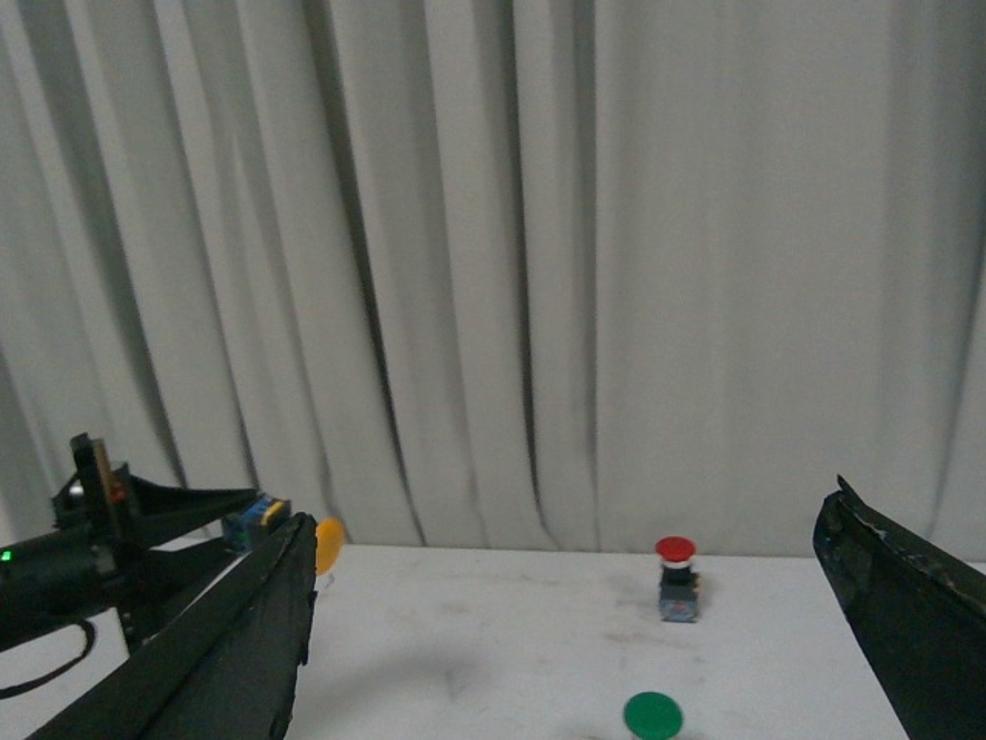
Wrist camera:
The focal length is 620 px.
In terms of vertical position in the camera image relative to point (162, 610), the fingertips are further up.
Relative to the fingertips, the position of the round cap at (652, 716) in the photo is lower.
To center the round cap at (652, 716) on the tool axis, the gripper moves 92mm to the right and 311mm down.
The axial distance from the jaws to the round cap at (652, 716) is 152mm.
